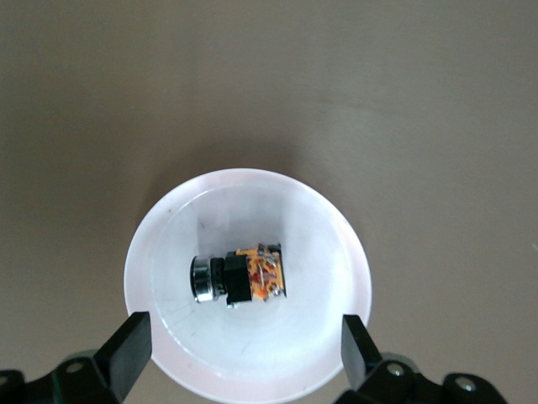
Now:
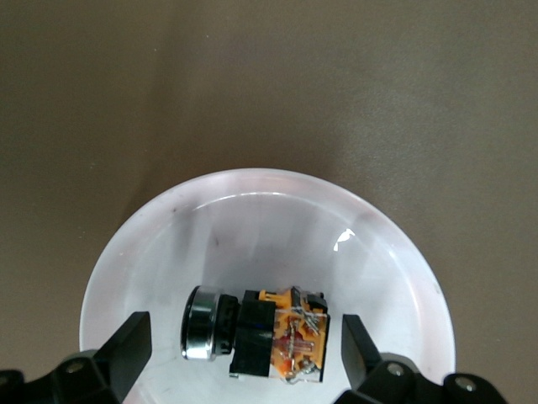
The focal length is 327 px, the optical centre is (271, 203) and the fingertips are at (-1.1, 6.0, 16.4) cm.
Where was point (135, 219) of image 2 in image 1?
[145, 222]
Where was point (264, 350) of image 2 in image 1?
[245, 284]
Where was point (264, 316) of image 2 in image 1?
[240, 263]
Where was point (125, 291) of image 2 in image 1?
[149, 273]
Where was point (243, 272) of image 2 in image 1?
[224, 241]
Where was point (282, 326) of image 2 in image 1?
[253, 267]
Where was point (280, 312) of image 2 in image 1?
[249, 258]
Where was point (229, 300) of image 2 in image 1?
[217, 259]
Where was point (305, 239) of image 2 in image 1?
[261, 211]
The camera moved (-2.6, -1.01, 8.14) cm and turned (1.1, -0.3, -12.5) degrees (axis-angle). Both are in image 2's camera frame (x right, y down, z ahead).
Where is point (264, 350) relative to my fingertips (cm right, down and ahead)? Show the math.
Match in image 1: (245, 284)
Lens distortion: small
Corrected for the turn = (245, 284) rotated by (-1.1, 0.3, 12.5) degrees = (229, 283)
Parallax in y = 283 − 350 = -67 px
Pixels from centre = 283 − 203 = 80 px
Depth = (focal length × move down − pixels from centre × move ahead) ÷ parallax = (327 × (-1.01) − 80 × 8.14) ÷ (-67) = (-330.27 − 651.2) ÷ (-67) = -981.47 ÷ (-67) = 14.6 cm
Right of the camera = (x − centre x) × depth ÷ focal length = (264 − 271) × 14.6 ÷ 327 = -0.3 cm
Down from the camera = (y − centre y) × depth ÷ focal length = (350 − 203) × 14.6 ÷ 327 = 6.6 cm
From the fingertips = (right, down, depth) − fingertips = (-0.3, 6.6, 14.6) − (-1.1, 6.0, 16.4) = (0.8, 0.6, -1.8) cm
Is that point where the fingertips would close? yes
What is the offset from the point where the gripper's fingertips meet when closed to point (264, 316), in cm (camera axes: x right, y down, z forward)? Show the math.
Match in image 1: (240, 263)
Lens distortion: small
Corrected for the turn = (240, 263) rotated by (-1.1, 0.3, 12.5) degrees = (229, 261)
Parallax in y = 261 − 316 = -55 px
Pixels from centre = 261 − 203 = 58 px
Depth = (focal length × move down − pixels from centre × move ahead) ÷ parallax = (327 × (-1.01) − 58 × 8.14) ÷ (-55) = (-330.27 − 472.12) ÷ (-55) = -802.39 ÷ (-55) = 14.6 cm
Right of the camera = (x − centre x) × depth ÷ focal length = (264 − 271) × 14.6 ÷ 327 = -0.3 cm
Down from the camera = (y − centre y) × depth ÷ focal length = (316 − 203) × 14.6 ÷ 327 = 5.0 cm
From the fingertips = (right, down, depth) − fingertips = (-0.3, 5.0, 14.6) − (-1.1, 6.0, 16.4) = (0.8, -1.0, -1.8) cm
Is that point where the fingertips would close? maybe
